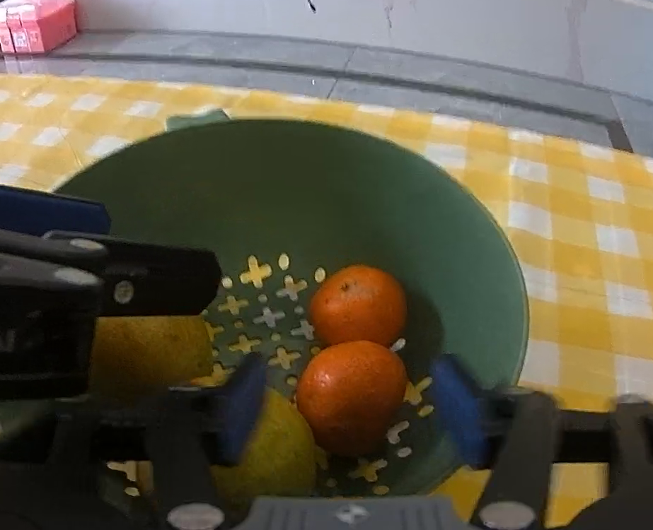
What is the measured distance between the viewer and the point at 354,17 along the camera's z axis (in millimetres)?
1447

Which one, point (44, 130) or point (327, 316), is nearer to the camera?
point (327, 316)

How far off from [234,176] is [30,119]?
0.285 metres

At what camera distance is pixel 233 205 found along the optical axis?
26.0 cm

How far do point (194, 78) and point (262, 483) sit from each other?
4.536ft

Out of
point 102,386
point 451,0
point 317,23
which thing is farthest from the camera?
point 317,23

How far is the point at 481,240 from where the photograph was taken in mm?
199

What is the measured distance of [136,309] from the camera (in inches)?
4.56

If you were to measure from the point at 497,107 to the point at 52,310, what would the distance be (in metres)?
1.350

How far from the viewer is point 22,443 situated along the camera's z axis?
0.235ft

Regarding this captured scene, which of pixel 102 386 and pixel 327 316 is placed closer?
pixel 102 386

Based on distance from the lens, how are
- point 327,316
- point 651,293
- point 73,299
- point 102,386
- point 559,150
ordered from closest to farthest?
point 73,299 → point 102,386 → point 327,316 → point 651,293 → point 559,150

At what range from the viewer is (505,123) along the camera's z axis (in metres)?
1.220

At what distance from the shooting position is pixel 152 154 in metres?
0.234

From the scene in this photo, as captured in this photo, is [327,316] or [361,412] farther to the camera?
[327,316]

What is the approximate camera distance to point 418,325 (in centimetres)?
23.5

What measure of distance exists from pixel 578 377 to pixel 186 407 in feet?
0.687

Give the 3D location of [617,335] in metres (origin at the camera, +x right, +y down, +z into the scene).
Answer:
(0.156, 0.040, 0.254)

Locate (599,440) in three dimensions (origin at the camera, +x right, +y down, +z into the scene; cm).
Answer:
(4.5, 3.0, 7.7)

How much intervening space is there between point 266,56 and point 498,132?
3.983ft

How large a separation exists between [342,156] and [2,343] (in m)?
0.194

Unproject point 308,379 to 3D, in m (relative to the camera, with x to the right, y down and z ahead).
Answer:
(-0.007, 0.044, 0.198)

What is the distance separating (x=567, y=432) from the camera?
8.0 cm
